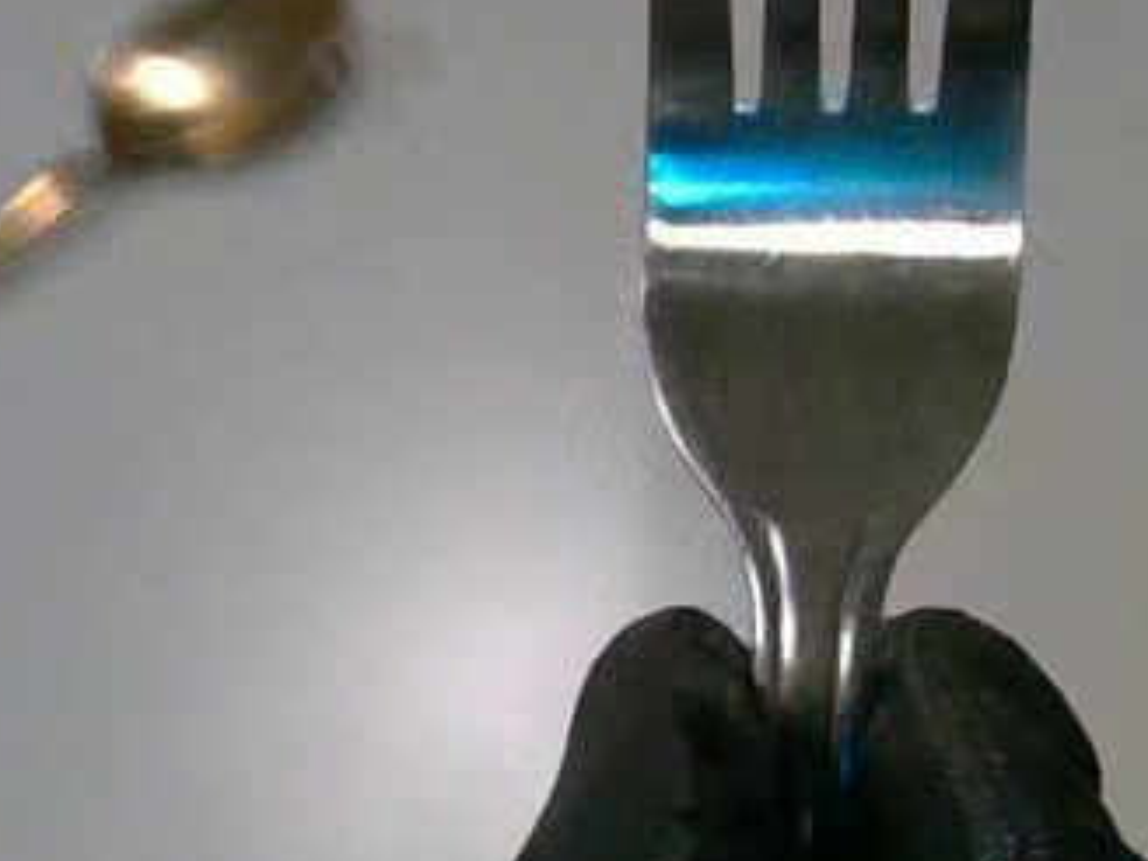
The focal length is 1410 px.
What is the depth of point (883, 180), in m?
0.109
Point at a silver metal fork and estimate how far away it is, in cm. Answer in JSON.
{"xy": [831, 246], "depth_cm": 10.7}
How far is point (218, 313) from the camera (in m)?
0.239
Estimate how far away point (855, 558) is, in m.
0.101
